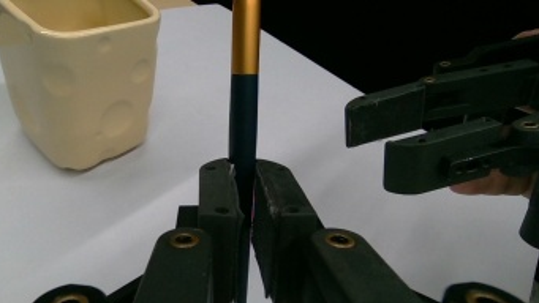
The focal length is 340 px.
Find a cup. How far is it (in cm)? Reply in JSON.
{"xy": [76, 44], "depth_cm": 17.9}
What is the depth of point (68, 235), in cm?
22.3
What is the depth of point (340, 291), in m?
0.061
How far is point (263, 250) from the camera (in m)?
0.094
